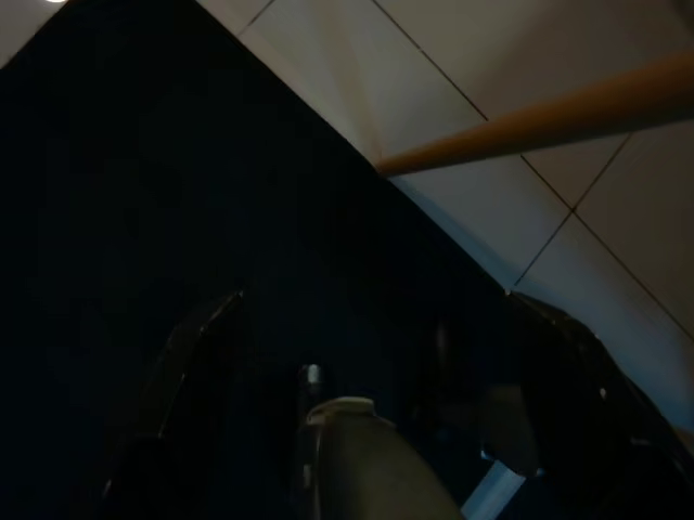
### Depth comparison between the point at x=686, y=404 and the point at x=283, y=56: which is farther?
point at x=686, y=404

### Please report the distance between the lens and the point at x=319, y=79. [m] Just the number.
0.714

### For the point at x=527, y=173 and the point at x=167, y=375, whose distance to the camera is larger?
point at x=527, y=173

### Checking: how far is the point at x=323, y=371 from my camera right now in m? Just the number.
0.685

### Depth to the point at x=470, y=485, please. [m] Just the number.
0.727

### dist the point at x=686, y=404 to the point at x=470, y=485 in m? Just the number.
0.513

